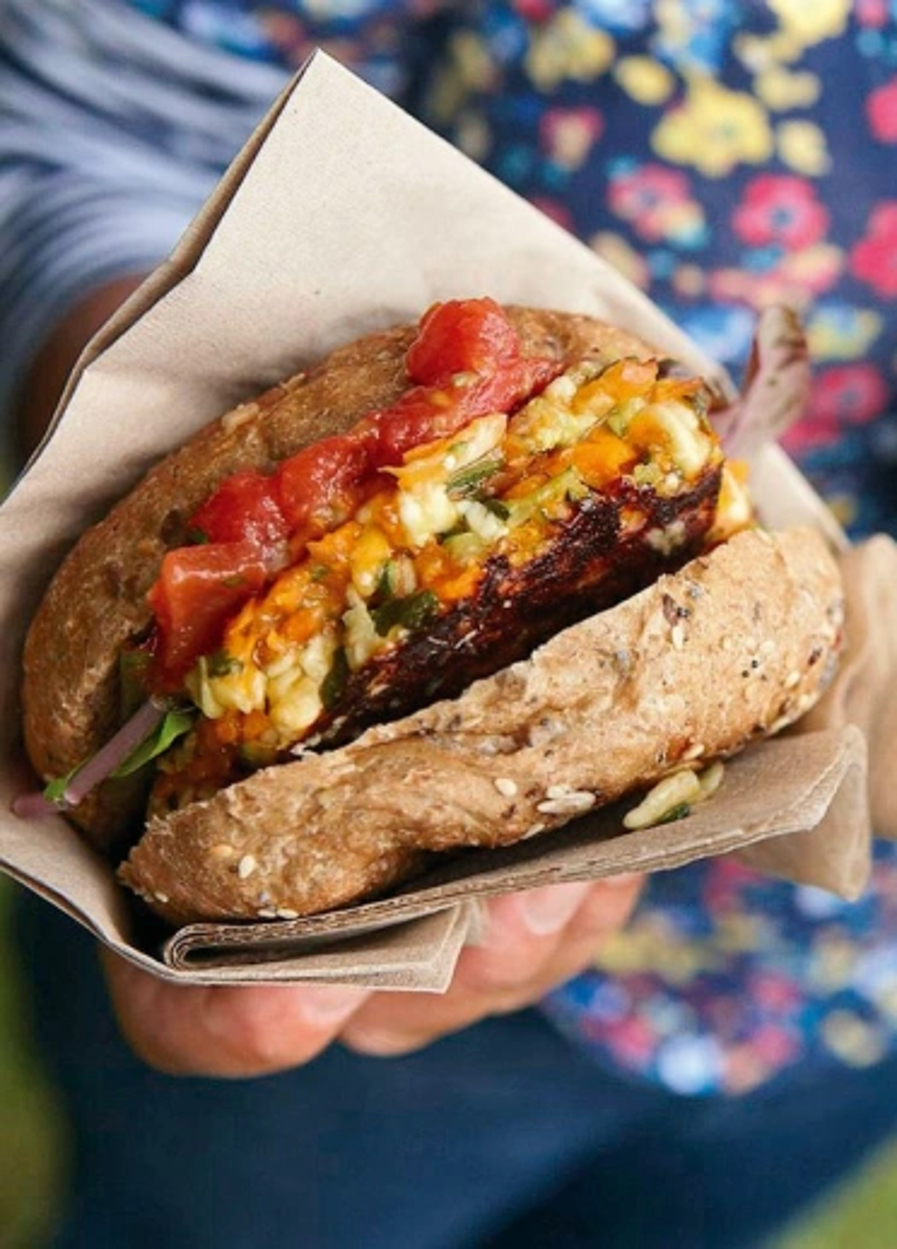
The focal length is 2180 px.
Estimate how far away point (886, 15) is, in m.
0.374
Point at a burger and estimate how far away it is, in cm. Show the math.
Position in the image: (415, 618)
Edges: (32, 748), (806, 531)
Span in pixels = sqrt((806 - 32)^2 + (748 - 531)^2) = 804 px
Real span: about 11.1 cm
Depth = focal length * real span / span in pixels = 2180 * 11.1 / 804 = 30.1 cm
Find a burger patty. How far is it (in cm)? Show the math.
Position in the image: (464, 567)
Edges: (150, 804), (705, 408)
Span in pixels = sqrt((705 - 150)^2 + (804 - 408)^2) = 682 px
Real span: about 9.3 cm
Depth = focal length * real span / span in pixels = 2180 * 9.3 / 682 = 29.7 cm
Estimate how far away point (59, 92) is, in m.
0.405
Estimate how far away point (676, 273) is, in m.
0.401
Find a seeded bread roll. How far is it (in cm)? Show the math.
Position in the image: (519, 741)
Edges: (150, 900), (837, 596)
Span in pixels = sqrt((837 - 150)^2 + (900 - 596)^2) = 751 px
Real span: about 10.4 cm
Depth = focal length * real span / span in pixels = 2180 * 10.4 / 751 = 30.2 cm
